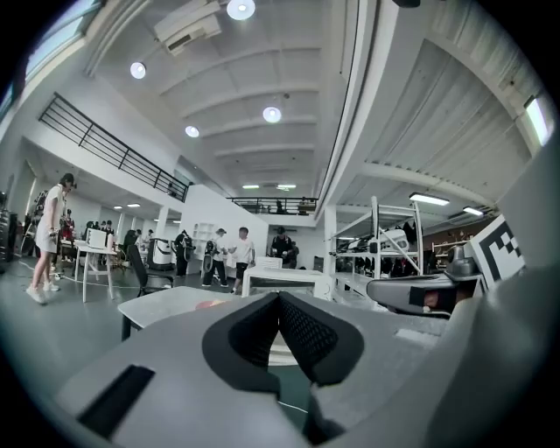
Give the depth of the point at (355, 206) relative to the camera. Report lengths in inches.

About 140.6 inches.

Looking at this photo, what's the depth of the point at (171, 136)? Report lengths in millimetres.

About 3682 millimetres.

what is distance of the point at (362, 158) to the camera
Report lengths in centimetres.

About 150.3 centimetres.

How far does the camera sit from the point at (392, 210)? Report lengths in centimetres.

About 116.3 centimetres.

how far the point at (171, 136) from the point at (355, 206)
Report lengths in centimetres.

About 704.7 centimetres.

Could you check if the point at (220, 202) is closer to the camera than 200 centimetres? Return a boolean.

False

